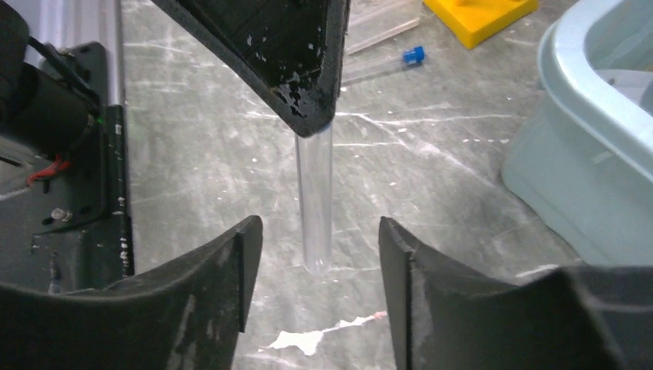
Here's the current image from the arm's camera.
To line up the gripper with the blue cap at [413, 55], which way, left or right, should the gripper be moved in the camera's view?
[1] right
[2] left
[1]
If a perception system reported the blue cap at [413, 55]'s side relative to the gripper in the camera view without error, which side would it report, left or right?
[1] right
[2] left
[1]
